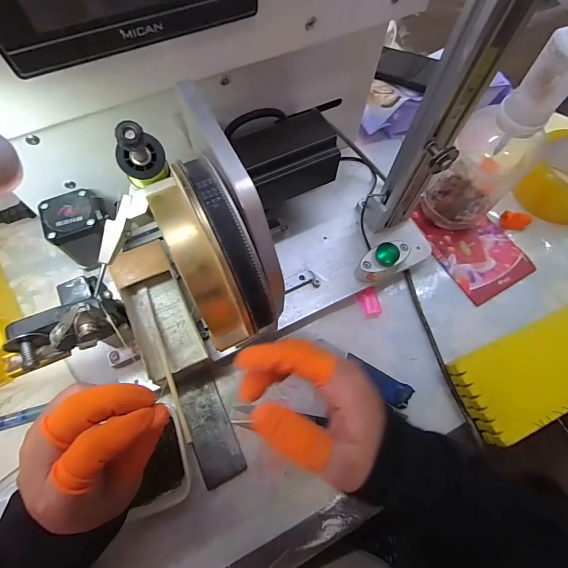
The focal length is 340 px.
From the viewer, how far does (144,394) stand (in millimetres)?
193

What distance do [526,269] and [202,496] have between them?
1.360 ft

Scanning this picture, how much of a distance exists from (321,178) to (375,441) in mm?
237

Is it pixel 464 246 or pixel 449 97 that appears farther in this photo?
pixel 464 246

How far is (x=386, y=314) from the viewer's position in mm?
369

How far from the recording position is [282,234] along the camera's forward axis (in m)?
0.381

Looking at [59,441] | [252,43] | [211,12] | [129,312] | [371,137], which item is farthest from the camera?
[371,137]

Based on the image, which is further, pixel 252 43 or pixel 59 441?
pixel 252 43

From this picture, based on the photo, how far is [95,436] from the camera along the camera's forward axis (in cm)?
16.7

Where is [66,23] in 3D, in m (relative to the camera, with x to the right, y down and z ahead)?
(-0.105, -0.126, 0.167)

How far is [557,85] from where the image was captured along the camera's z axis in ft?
0.831

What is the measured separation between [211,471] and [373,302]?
8.97 inches

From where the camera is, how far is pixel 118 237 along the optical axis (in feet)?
0.687

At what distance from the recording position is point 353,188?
407 millimetres

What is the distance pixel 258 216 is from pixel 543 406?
32.2cm

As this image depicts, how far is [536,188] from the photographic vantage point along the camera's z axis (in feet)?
1.419

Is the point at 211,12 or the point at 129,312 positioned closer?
the point at 211,12

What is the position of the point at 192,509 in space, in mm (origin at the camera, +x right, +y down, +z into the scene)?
(-79, 195, 298)

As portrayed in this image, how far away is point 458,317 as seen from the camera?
0.371m

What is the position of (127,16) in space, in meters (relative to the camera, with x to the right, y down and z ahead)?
(-0.080, -0.136, 0.176)

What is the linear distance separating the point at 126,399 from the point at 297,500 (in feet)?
0.651

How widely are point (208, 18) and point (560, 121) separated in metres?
0.537

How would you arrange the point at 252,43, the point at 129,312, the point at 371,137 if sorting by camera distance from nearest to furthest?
the point at 252,43 → the point at 129,312 → the point at 371,137
